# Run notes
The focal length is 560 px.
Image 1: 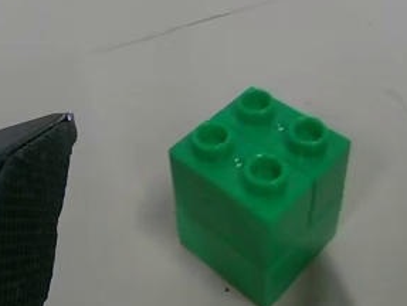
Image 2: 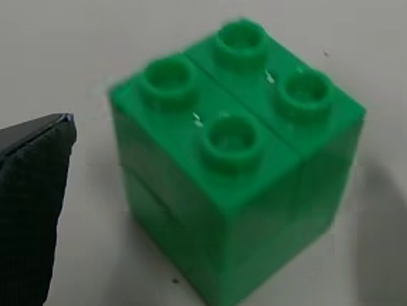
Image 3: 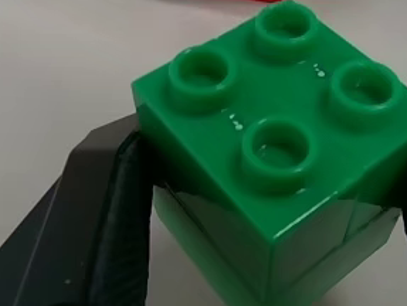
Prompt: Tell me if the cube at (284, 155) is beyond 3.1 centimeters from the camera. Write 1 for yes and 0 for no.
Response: 1

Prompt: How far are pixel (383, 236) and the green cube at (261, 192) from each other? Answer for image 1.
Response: Straight-line distance, pixel (383, 236) to the green cube at (261, 192): 5.1 centimeters.

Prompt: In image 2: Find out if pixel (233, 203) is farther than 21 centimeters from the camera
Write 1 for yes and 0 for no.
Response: 0

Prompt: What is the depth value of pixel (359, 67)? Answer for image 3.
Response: In camera coordinates, pixel (359, 67) has a depth of 8.2 centimeters.

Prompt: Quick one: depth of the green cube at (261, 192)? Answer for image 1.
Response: From the look of it, the green cube at (261, 192) is 12.0 centimeters from the camera.

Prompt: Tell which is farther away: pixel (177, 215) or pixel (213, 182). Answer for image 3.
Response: Between pixel (177, 215) and pixel (213, 182), the greater distance from the camera belongs to pixel (177, 215).

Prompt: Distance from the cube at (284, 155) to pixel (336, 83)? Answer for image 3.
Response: The segment joining pixel (336, 83) and the cube at (284, 155) has a length of 1.4 centimeters.

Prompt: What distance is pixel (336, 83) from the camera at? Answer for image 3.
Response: From where the picture was taken, pixel (336, 83) is about 8.0 centimeters away.

